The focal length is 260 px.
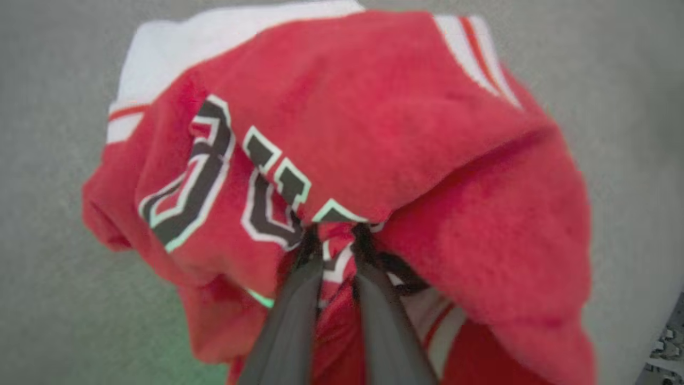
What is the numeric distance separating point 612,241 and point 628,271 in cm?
2.3

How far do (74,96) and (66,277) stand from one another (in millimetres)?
90

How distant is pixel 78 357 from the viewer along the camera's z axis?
0.094 meters

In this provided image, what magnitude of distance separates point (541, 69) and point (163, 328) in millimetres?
252

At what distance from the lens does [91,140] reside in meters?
0.119

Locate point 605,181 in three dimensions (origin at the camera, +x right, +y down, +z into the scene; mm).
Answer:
(168, -2, 159)

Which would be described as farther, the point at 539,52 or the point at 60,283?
the point at 539,52

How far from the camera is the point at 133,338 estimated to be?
9.8cm

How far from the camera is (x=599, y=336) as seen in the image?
136 mm

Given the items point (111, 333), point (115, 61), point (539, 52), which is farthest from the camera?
point (539, 52)

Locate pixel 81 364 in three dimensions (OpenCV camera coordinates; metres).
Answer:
(-0.101, 0.070, 0.093)

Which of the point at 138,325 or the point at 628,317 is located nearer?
the point at 138,325

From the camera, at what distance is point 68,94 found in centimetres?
12.6

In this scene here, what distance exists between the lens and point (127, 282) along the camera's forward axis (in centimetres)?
10.3

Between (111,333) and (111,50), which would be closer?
(111,333)

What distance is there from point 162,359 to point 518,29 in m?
0.271

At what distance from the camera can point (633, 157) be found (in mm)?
170

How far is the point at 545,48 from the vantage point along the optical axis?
6.88 inches

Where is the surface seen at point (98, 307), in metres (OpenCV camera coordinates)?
(-0.097, 0.050, 0.099)

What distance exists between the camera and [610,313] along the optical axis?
0.141m

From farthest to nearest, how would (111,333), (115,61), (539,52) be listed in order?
1. (539,52)
2. (115,61)
3. (111,333)

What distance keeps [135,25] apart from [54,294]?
0.469 feet

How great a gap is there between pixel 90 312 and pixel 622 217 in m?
0.286
